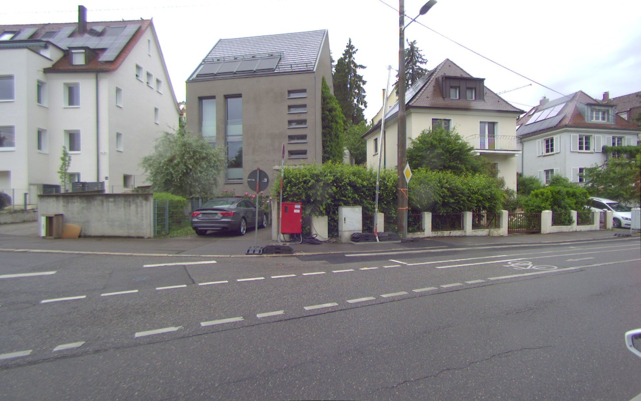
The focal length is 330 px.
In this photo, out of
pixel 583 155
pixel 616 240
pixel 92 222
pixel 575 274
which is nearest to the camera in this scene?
pixel 575 274

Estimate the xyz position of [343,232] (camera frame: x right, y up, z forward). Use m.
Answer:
(0.70, -0.98, 11.32)

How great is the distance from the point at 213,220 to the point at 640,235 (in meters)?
20.0

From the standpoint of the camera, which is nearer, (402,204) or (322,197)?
(322,197)

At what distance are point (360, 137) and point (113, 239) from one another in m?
33.2

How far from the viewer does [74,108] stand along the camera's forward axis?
2189 cm

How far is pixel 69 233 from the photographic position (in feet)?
38.1

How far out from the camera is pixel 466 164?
18.3 m

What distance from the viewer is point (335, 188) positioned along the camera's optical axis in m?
11.8

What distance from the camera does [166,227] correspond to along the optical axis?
42.9 feet

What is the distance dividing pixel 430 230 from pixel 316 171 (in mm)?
5576

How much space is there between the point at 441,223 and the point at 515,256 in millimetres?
5552

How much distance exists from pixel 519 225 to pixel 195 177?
1916 cm

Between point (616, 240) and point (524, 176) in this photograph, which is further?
point (524, 176)

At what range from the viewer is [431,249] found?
1029cm

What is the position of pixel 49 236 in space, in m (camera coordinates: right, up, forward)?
(-9.16, -1.09, 11.00)

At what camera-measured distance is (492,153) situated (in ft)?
81.6

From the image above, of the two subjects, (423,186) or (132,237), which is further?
(423,186)

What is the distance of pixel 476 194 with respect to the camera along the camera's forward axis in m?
14.9

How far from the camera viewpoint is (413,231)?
13198 mm

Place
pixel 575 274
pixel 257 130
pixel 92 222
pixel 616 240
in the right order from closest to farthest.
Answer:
pixel 575 274
pixel 92 222
pixel 616 240
pixel 257 130

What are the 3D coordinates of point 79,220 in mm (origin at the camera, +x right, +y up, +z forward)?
(-8656, -591, 11689)

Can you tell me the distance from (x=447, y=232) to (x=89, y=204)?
13914 mm
